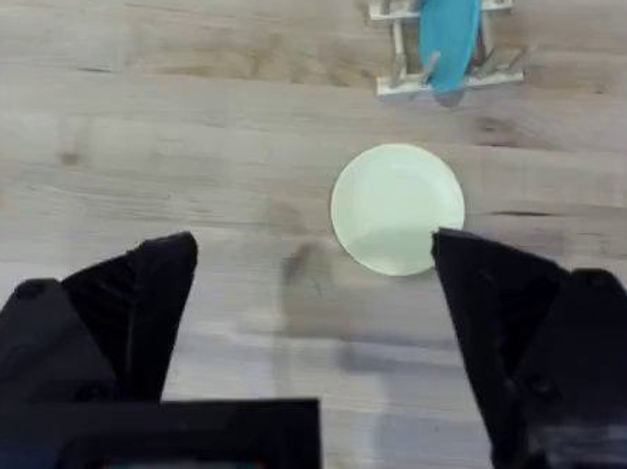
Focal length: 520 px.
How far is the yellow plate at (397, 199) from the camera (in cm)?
45.6
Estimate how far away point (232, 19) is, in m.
0.48
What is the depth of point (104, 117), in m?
0.47
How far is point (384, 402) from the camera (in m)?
0.44
